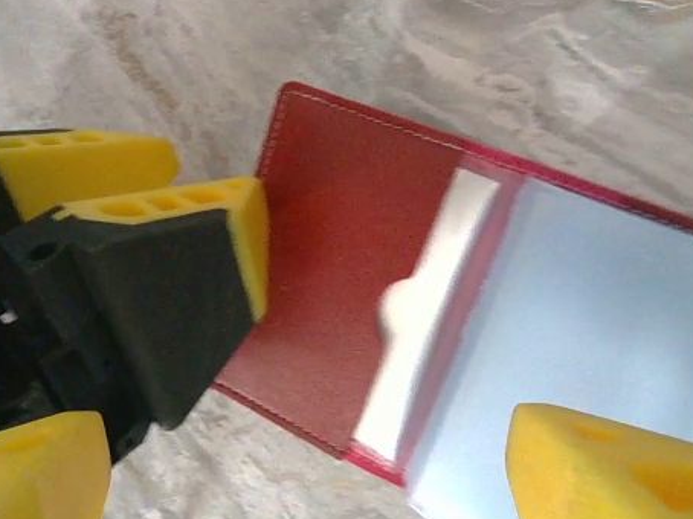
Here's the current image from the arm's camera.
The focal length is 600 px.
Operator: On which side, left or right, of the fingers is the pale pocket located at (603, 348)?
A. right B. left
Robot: A. right
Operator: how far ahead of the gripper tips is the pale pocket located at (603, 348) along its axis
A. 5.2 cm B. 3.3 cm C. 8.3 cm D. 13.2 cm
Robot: A. 5.2 cm
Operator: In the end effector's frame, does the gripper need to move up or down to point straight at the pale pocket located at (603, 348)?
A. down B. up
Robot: A. down
